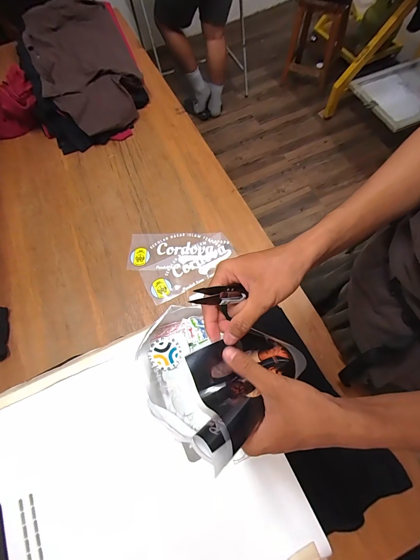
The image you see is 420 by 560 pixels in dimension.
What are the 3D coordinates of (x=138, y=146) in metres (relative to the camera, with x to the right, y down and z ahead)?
(-0.231, -0.431, 0.896)

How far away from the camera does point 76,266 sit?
744mm

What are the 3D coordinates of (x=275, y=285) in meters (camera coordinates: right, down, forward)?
(0.066, 0.005, 0.282)

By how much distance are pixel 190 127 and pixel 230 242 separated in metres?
0.459

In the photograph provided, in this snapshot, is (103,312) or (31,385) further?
(103,312)

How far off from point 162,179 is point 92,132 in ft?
0.907

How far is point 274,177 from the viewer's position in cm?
180.9

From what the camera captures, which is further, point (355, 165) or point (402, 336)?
point (355, 165)

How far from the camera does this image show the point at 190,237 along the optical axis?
29.86 inches

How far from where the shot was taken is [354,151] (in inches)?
72.77

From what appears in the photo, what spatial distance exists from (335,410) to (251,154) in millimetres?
1915

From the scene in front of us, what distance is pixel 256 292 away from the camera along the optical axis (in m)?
0.292

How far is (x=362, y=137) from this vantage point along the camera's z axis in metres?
1.883

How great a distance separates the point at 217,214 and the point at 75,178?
465 millimetres

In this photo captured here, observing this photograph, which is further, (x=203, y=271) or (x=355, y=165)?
(x=355, y=165)

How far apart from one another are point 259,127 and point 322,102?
0.520 m

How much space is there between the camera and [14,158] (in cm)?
89.1

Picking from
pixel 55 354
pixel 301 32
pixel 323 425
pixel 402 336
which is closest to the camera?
pixel 323 425

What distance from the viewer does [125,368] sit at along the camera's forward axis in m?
0.484

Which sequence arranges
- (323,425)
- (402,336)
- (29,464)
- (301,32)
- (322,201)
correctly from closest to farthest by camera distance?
(323,425), (402,336), (29,464), (322,201), (301,32)

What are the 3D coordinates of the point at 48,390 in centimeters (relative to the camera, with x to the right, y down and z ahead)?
(-26.8, 18.3, 46.1)

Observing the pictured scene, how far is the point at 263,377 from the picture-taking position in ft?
0.887

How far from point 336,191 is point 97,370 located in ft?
5.665
